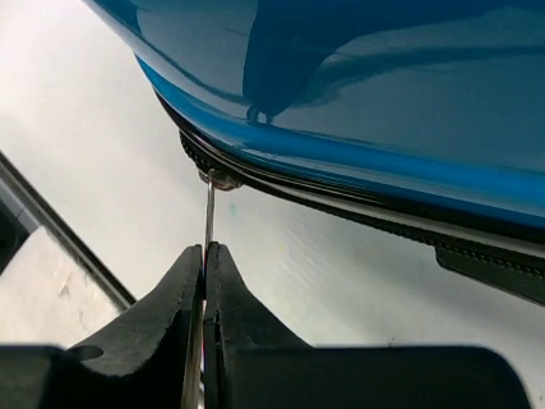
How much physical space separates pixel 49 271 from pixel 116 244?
0.171ft

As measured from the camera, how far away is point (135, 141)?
0.994 feet

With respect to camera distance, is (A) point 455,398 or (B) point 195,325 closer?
(A) point 455,398

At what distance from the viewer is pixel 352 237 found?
0.245 meters

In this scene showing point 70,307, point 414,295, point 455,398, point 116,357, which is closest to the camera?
point 455,398

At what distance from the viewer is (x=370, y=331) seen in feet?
0.765

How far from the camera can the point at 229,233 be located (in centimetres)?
26.8

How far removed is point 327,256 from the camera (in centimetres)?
24.7

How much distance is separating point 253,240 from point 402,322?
0.268 feet

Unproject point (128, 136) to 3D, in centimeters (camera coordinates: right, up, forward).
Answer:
(-9.0, 4.2, 30.6)

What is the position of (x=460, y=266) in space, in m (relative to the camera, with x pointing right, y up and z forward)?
(0.080, -0.026, 0.224)

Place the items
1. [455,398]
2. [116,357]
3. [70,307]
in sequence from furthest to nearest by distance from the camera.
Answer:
[70,307]
[116,357]
[455,398]

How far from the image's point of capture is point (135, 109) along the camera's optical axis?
12.14 inches

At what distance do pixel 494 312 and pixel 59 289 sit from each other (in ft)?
0.774

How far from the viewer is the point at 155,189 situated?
0.954 feet

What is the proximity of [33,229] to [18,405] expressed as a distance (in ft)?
1.038

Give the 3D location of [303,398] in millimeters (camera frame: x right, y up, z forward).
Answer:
(2, -12, 32)

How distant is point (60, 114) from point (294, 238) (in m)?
0.189

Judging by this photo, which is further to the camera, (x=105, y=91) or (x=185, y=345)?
(x=105, y=91)

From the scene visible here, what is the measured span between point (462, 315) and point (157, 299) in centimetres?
16.2

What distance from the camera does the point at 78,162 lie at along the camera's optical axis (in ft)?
1.037

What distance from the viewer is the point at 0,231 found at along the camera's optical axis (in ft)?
1.053

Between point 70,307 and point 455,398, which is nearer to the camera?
point 455,398
